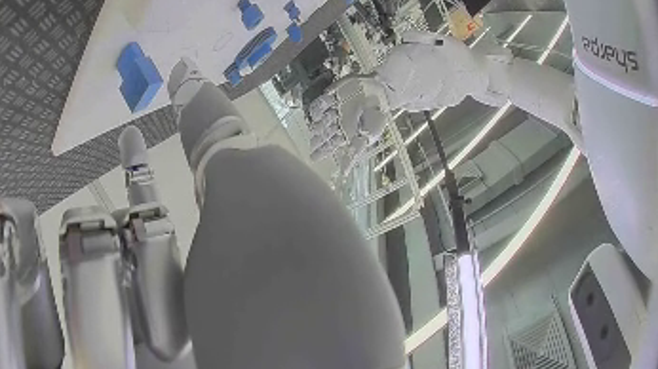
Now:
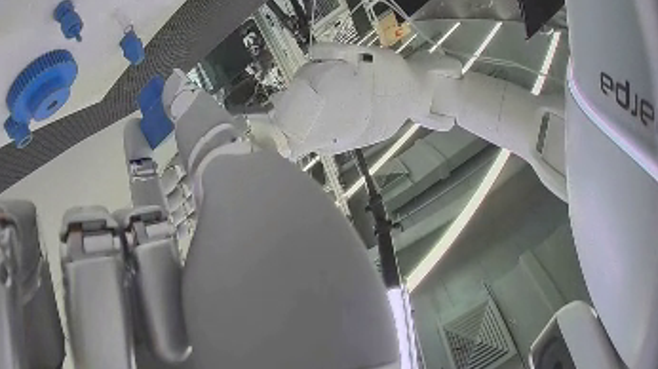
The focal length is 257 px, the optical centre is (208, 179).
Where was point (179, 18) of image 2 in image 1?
[310, 17]
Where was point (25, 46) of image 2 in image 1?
[261, 23]
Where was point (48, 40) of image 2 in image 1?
[268, 23]
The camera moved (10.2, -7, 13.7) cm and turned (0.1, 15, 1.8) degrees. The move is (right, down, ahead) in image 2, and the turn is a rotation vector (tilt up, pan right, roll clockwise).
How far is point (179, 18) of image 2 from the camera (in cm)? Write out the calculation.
In image 1: (310, 17)
Lens distortion: too large to triangulate
Depth ≈ 30.8 cm
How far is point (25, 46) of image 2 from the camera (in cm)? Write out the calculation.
In image 1: (261, 23)
Lens distortion: too large to triangulate
Depth ≈ 13.2 cm
